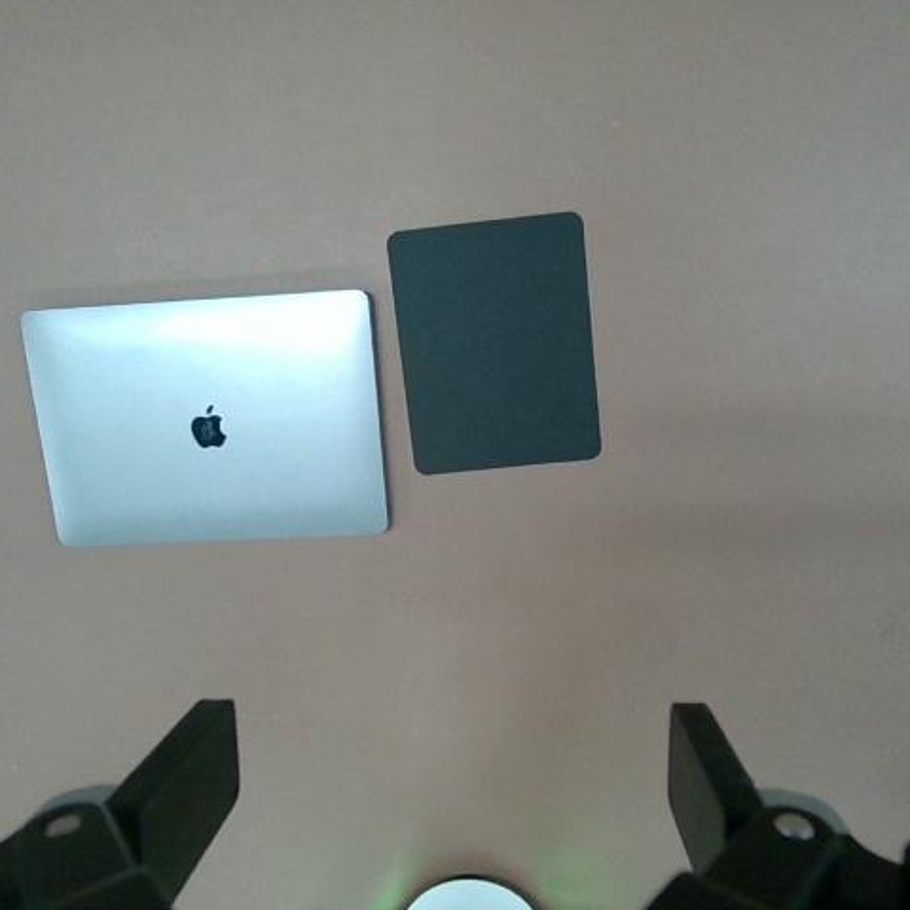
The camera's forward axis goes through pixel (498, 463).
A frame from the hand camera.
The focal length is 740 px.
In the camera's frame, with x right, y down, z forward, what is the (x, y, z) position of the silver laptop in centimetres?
(-26.0, -3.9, 63.7)
